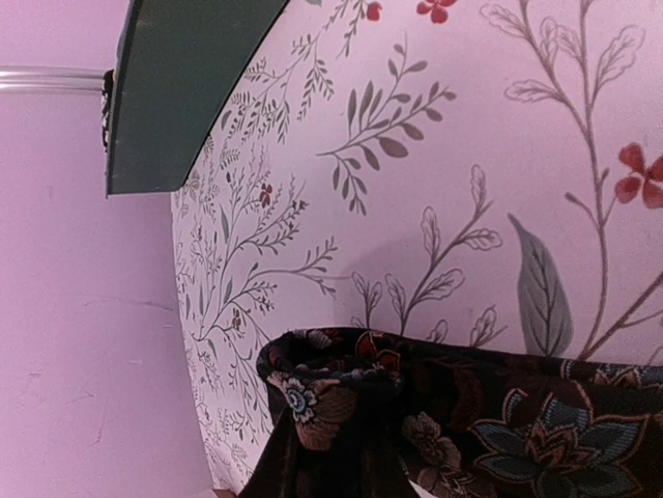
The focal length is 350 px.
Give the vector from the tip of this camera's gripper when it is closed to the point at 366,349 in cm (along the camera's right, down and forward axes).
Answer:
(1.2, -1.7, 1.8)

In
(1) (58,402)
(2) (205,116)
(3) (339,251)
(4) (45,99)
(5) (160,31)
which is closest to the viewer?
(3) (339,251)

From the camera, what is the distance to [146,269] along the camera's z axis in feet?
1.444

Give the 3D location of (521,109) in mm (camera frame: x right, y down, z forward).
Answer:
(47, -33, 73)

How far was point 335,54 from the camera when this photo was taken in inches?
5.24

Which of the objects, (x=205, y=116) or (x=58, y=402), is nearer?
(x=205, y=116)

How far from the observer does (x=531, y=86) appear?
70 millimetres

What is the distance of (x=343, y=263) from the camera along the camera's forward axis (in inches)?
5.17

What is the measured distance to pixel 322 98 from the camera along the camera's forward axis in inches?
5.54

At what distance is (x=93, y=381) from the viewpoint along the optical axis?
354 mm

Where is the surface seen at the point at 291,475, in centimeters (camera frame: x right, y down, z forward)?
(-0.7, 4.6, 6.0)

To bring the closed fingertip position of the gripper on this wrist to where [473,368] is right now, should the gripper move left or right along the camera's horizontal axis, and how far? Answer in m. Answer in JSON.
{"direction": "right", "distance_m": 0.034}

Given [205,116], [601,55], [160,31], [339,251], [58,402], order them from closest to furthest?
[601,55] < [339,251] < [160,31] < [205,116] < [58,402]

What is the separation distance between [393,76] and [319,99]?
44mm

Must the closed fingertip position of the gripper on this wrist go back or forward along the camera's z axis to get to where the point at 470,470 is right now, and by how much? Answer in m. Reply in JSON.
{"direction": "back", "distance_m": 0.021}

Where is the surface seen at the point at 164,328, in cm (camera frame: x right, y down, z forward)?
(-21.9, 11.2, 43.0)

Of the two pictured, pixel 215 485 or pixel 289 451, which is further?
pixel 215 485

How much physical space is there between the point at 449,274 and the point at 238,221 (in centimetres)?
15.5

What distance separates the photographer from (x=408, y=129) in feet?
0.340

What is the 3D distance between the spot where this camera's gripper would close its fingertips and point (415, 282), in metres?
0.049

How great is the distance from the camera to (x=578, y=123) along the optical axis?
6.1cm

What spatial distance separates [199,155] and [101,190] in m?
0.245

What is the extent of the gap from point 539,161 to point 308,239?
0.331ft

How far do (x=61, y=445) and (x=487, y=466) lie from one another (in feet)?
1.560

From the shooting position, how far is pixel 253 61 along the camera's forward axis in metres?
0.204

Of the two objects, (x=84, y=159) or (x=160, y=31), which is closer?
(x=160, y=31)

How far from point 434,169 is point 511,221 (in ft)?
0.093
